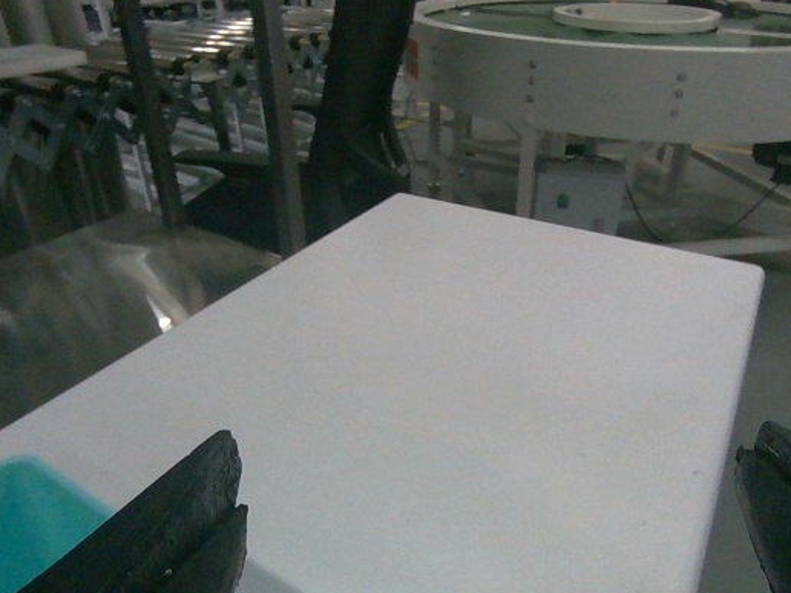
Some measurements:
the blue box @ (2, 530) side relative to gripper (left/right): left
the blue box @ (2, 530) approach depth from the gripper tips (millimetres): 133
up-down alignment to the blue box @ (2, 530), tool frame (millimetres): down 185
